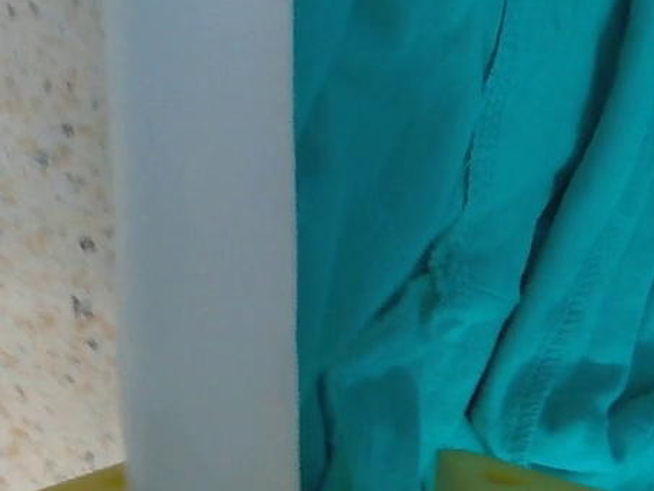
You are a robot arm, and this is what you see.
The spot at x=5, y=374 — depth?
~5 inches.
Which of the two, the spot at x=87, y=84 or the spot at x=165, y=389, is further from the camera?
The spot at x=87, y=84.
Estimate the distance that separates the spot at x=399, y=350 and the spot at x=165, y=389.
~3 inches.
Work out how far the spot at x=419, y=303 is from the camera's viewpoint.
~5 inches.
